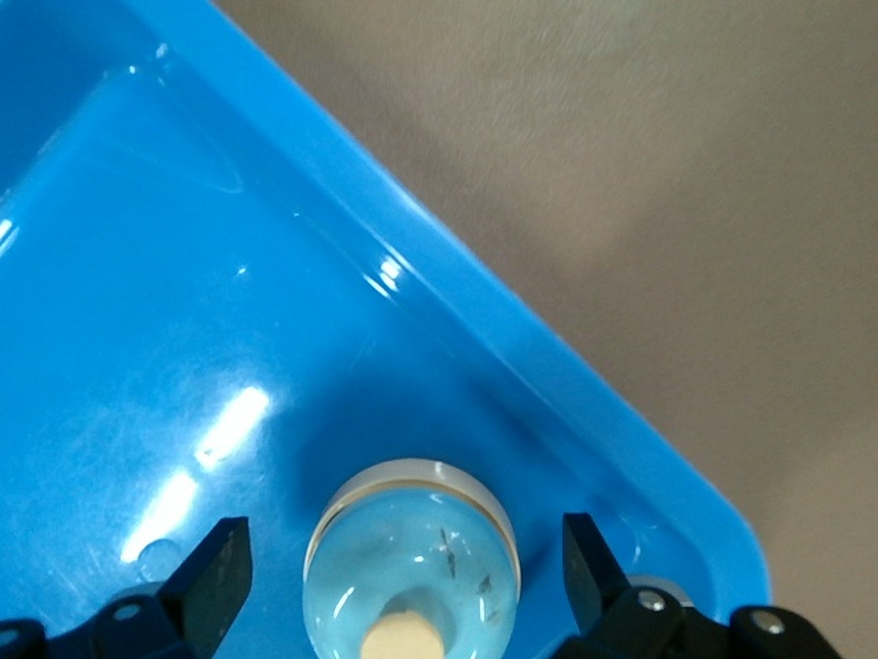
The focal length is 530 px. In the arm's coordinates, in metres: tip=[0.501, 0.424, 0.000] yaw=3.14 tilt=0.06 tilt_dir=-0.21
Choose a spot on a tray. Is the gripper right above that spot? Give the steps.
Tray: pixel (549, 372)
Where the gripper would land: (406, 525)
Offset right in the image ≈ 0.040 m
Offset up in the image ≈ 0.051 m
Image right, in the arm's axes = (cos(yaw), sin(yaw)) = (cos(3.14), sin(3.14)) = (-1.000, 0.002)
Image up, in the arm's axes = (-sin(yaw), cos(yaw)) = (-0.002, -1.000)
Move = offset right · image right + offset up · image up = 0.040 · (-1.000, 0.002) + 0.051 · (-0.002, -1.000) = (-0.040, -0.051) m
Goal = tip + move = (0.501, 0.424) + (-0.040, -0.051) = (0.461, 0.373) m
Length of the move = √((-0.040)² + (-0.051)²) = 0.065 m
Lined up (within 0.02 m)? 0.065 ≥ 0.02, so no
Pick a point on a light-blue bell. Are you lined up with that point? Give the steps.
Light-blue bell: pixel (413, 578)
Where the gripper would land: (406, 525)
Offset right in the image ≈ 0.005 m
Offset up in the image ≈ -0.001 m
Image right, in the arm's axes = (cos(yaw), sin(yaw)) = (cos(3.14), sin(3.14)) = (-1.000, 0.002)
Image up, in the arm's axes = (-sin(yaw), cos(yaw)) = (-0.002, -1.000)
Move = offset right · image right + offset up · image up = 0.005 · (-1.000, 0.002) + (-0.001) · (-0.002, -1.000) = (-0.005, 0.001) m
Goal = tip + move = (0.501, 0.424) + (-0.005, 0.001) = (0.496, 0.425) m
Length of the move = √((-0.005)² + 0.001²) = 0.005 m
Lined up (within 0.02 m)? 0.005 < 0.02, so yes
